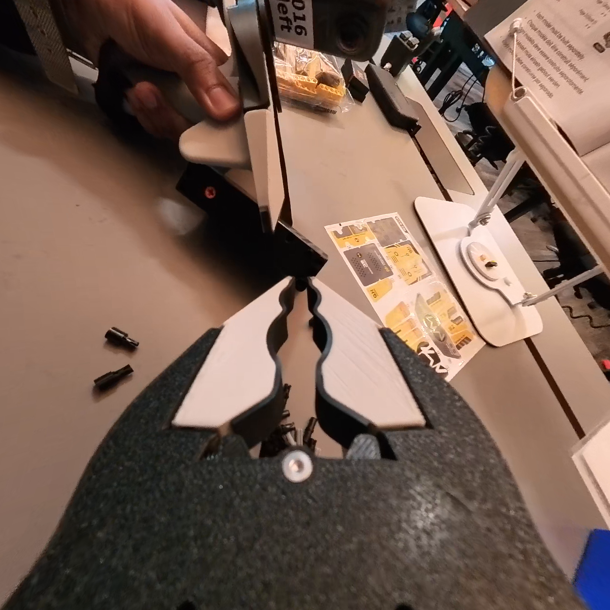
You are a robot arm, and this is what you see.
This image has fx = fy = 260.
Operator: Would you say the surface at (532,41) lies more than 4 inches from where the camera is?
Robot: yes
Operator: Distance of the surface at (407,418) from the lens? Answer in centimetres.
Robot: approximately 6.5 centimetres
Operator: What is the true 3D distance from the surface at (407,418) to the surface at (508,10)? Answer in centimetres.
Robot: approximately 43.4 centimetres
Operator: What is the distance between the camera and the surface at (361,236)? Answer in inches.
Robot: approximately 11.1 inches
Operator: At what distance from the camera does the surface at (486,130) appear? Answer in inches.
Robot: approximately 61.3 inches
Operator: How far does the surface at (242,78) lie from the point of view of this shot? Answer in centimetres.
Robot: approximately 14.0 centimetres
